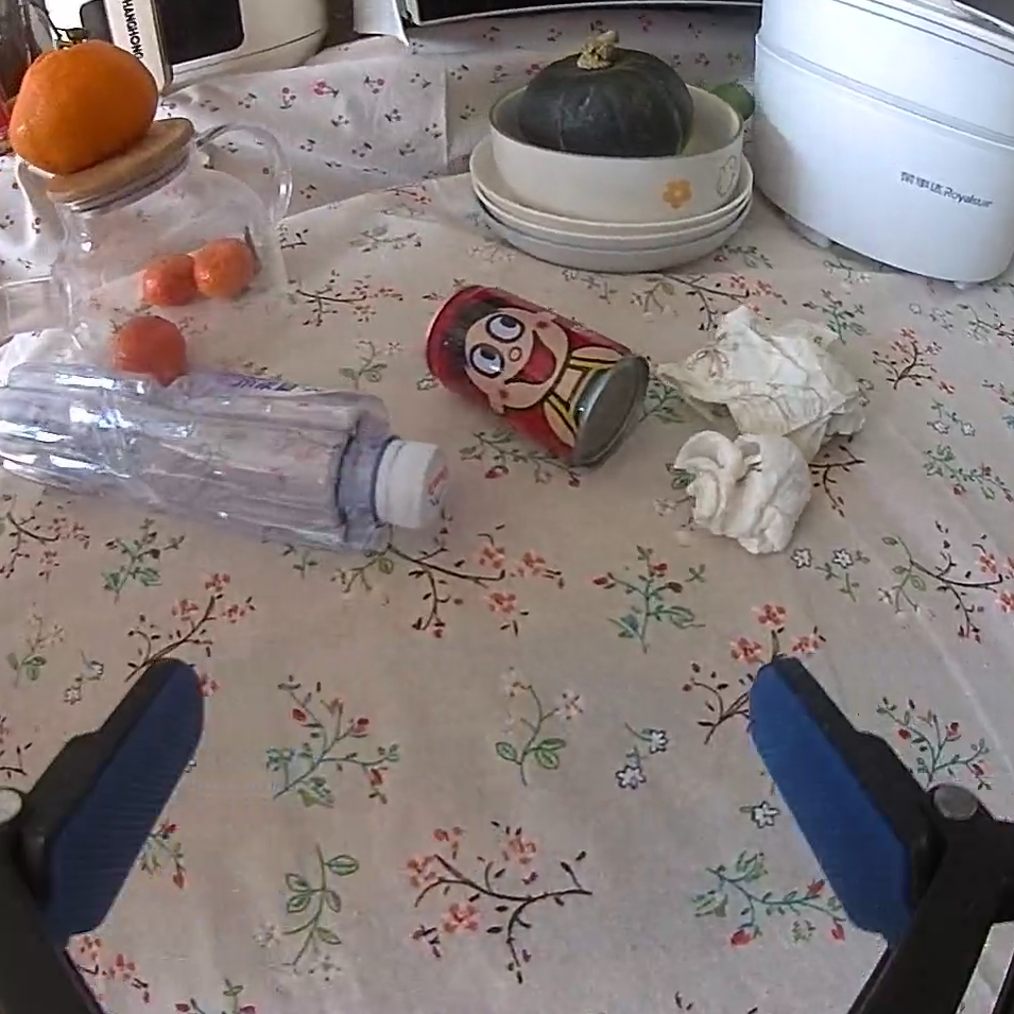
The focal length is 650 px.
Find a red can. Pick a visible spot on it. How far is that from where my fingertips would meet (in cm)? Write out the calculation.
Where the fingertips would meet: pixel (473, 651), depth ≈ 13.1 cm
Red can: pixel (535, 372), depth ≈ 24.7 cm
Ahead = object depth - fingertip depth = 24.7 - 13.1 = 11.6 cm
Right of the fingertips ≈ 2.4 cm
Down from the fingertips ≈ -7.7 cm
Distance = √(ahead² + right² + down²) = √(11.6² + 2.4² + (-7.7)²) = 14.1 cm
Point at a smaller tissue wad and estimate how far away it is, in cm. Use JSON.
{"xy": [748, 478], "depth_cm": 22.7}
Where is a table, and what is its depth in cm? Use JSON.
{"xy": [503, 823], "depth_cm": 18.5}
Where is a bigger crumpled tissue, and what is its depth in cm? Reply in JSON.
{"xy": [769, 366], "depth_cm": 24.6}
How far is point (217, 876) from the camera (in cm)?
17.5
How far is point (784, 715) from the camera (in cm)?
9.4
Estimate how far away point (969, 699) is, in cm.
18.4
